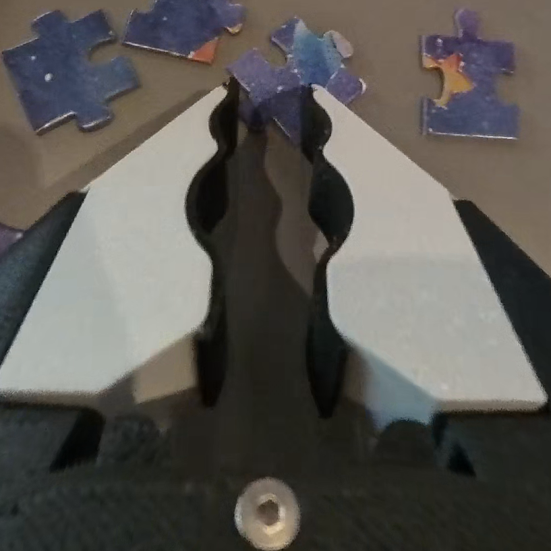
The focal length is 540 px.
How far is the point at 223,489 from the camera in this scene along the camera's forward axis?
5.9cm

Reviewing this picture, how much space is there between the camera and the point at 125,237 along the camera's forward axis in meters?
0.09

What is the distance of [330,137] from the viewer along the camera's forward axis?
10.8cm

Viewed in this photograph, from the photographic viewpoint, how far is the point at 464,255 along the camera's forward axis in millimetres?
85

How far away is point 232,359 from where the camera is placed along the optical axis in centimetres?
14.7

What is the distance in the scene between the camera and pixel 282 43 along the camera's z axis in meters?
0.15

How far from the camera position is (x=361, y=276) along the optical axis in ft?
0.27
